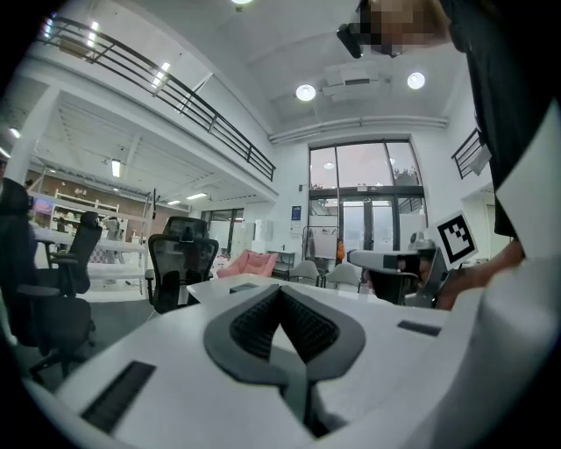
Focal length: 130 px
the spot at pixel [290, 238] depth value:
12.8 ft
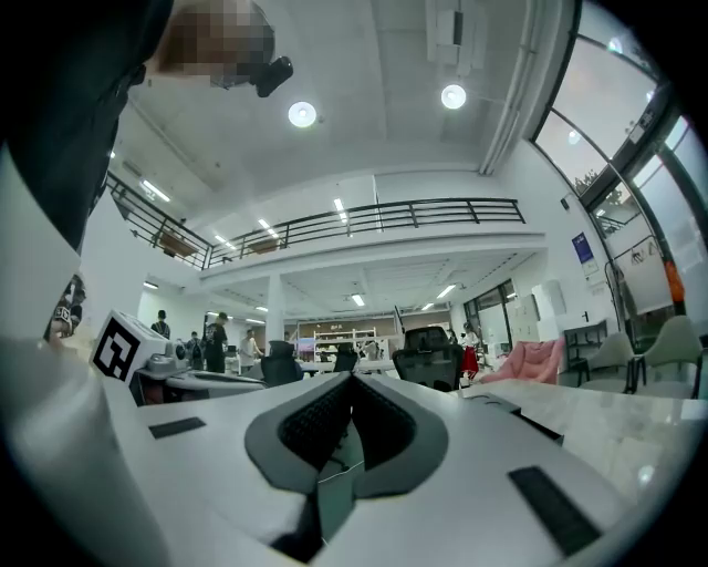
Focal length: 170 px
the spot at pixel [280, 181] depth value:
12.8 ft
